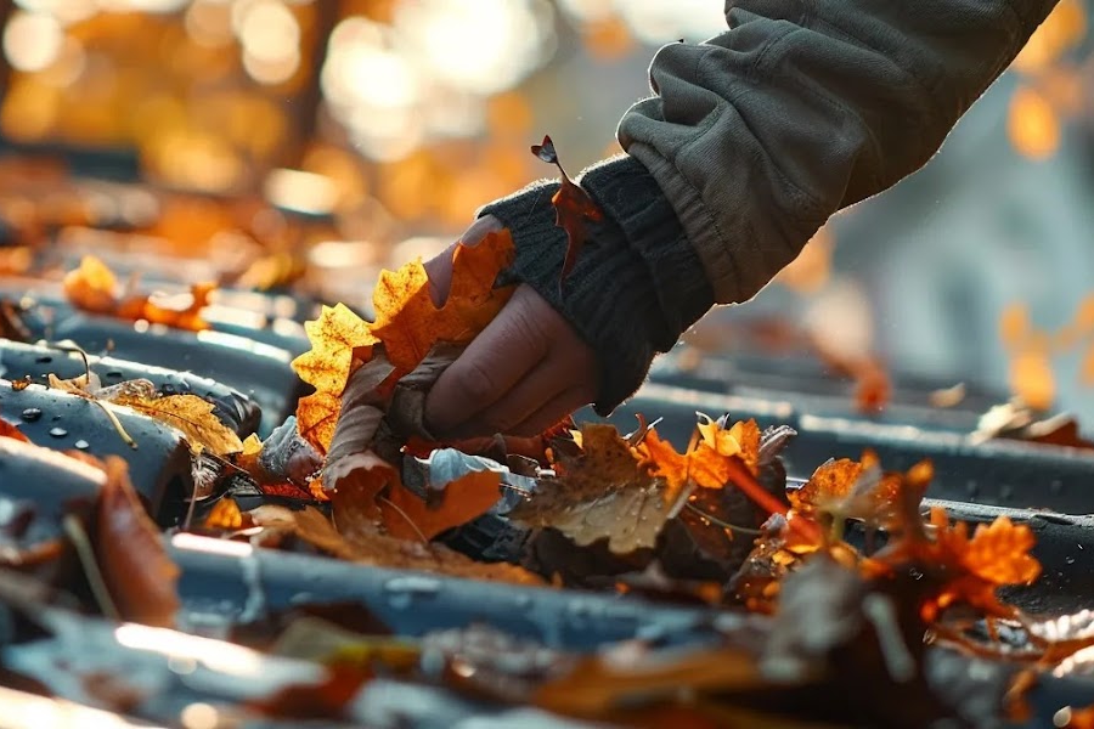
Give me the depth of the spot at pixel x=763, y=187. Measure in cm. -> 96.4
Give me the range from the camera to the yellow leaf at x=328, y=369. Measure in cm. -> 93.6
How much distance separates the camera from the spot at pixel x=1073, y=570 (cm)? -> 93.7
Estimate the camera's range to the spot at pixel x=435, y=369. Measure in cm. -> 91.5
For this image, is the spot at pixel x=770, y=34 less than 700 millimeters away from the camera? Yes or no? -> no
